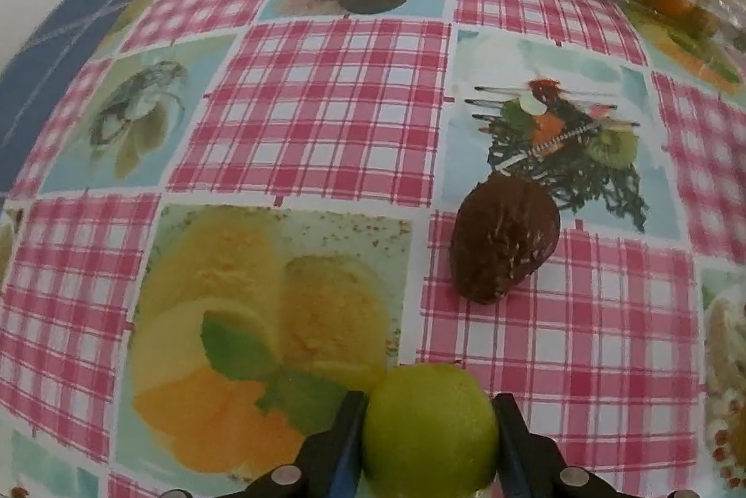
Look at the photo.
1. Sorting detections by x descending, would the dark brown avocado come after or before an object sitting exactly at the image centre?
before
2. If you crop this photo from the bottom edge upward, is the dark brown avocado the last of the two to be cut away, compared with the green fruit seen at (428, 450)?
yes
